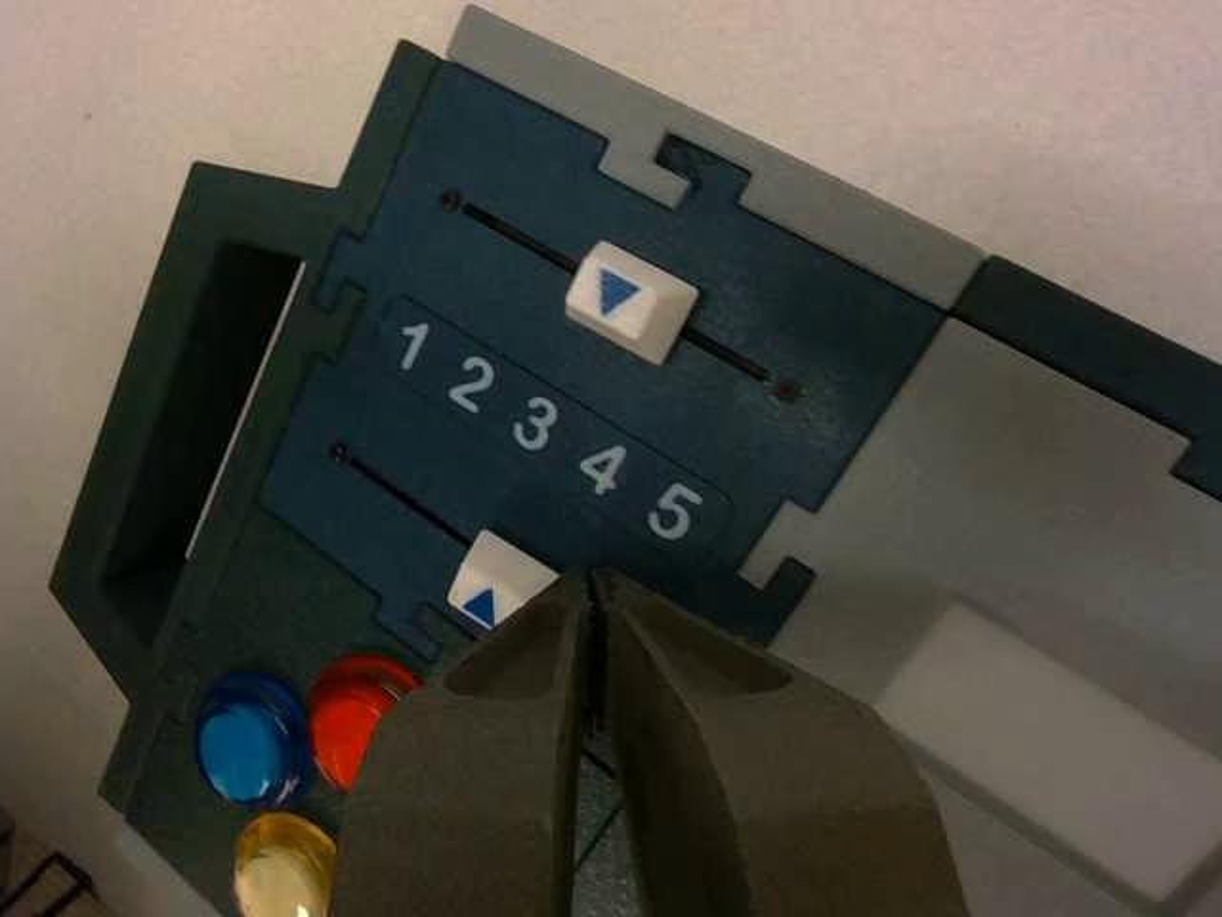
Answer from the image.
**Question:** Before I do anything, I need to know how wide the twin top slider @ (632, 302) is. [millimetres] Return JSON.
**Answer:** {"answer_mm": 14}

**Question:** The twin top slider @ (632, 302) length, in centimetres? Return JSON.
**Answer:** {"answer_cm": 1.9}

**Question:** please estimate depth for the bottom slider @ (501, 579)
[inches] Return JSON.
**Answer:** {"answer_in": 6.0}

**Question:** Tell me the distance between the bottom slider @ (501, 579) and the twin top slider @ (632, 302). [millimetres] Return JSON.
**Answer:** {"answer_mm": 58}

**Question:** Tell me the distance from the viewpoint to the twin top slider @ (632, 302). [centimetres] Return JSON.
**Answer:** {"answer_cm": 12.5}

